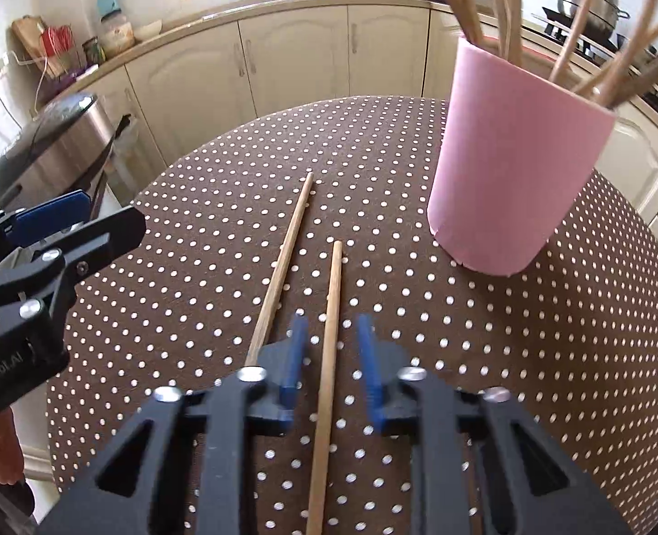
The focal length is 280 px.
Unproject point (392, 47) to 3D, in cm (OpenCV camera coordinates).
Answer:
(27.9, -95.7, 92.9)

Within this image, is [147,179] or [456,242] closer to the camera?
[456,242]

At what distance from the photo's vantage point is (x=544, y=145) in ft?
0.234

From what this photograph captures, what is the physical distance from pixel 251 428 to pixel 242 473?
0.072ft

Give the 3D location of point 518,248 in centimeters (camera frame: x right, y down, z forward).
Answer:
(9.4, -0.8, 11.7)

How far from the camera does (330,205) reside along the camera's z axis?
0.556ft

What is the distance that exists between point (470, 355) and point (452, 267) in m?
0.049

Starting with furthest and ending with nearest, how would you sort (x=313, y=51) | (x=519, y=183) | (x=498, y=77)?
(x=313, y=51) → (x=519, y=183) → (x=498, y=77)

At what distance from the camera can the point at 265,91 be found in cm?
90.6

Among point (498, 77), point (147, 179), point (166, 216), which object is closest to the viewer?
point (498, 77)

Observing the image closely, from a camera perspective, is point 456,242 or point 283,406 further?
point 456,242

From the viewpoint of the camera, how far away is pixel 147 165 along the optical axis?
90.3cm

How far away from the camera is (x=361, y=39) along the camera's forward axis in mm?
855

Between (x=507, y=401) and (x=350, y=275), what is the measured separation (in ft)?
0.317

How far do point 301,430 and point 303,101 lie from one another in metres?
1.181

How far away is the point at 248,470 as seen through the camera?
0.047m

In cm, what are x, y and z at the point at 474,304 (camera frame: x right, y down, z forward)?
(7.3, 2.0, 12.8)

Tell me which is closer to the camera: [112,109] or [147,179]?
[112,109]

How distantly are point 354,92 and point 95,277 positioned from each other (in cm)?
123.0

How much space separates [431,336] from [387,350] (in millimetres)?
40

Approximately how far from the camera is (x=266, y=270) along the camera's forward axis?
14.7cm

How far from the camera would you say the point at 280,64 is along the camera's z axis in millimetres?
838

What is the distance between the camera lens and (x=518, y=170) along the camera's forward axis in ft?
0.282
